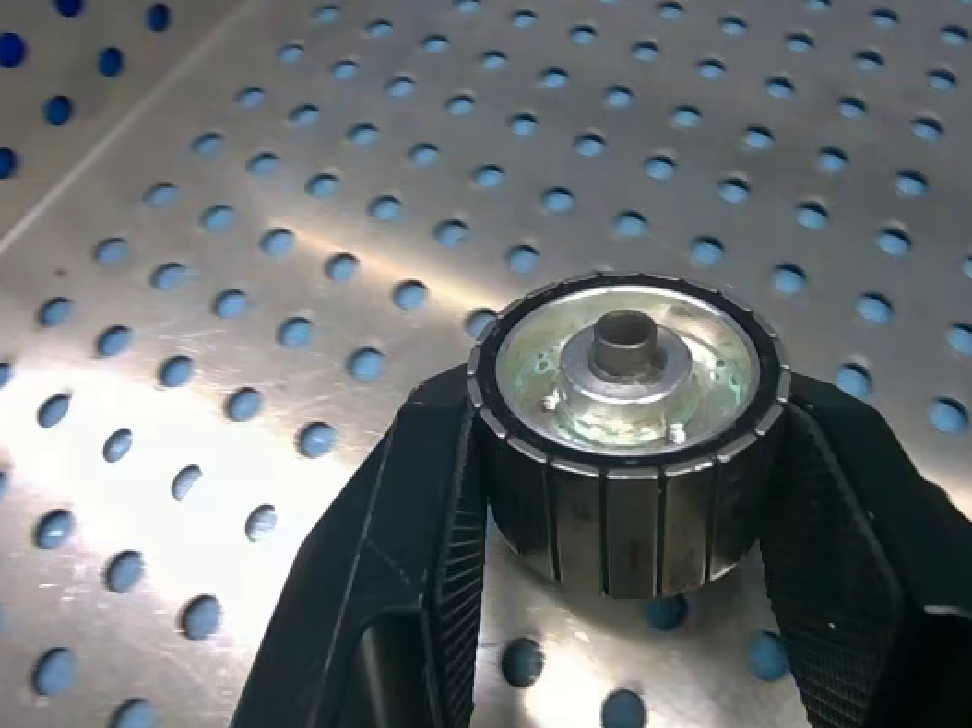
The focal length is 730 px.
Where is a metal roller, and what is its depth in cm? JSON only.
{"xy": [628, 391], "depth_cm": 8.1}
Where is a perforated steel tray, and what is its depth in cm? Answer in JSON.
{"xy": [288, 115], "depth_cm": 17.3}
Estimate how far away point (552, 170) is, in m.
0.159
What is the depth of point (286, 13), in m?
0.193
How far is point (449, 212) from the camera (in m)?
0.155
